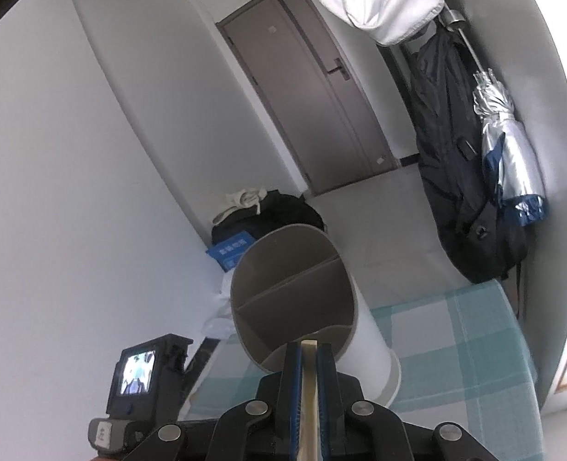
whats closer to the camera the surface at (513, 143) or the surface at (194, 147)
The surface at (513, 143)

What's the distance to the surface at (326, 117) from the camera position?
236 centimeters

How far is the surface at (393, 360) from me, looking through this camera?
24 centimeters

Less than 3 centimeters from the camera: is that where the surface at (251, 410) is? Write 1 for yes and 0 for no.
0

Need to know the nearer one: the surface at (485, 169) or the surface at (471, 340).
The surface at (471, 340)

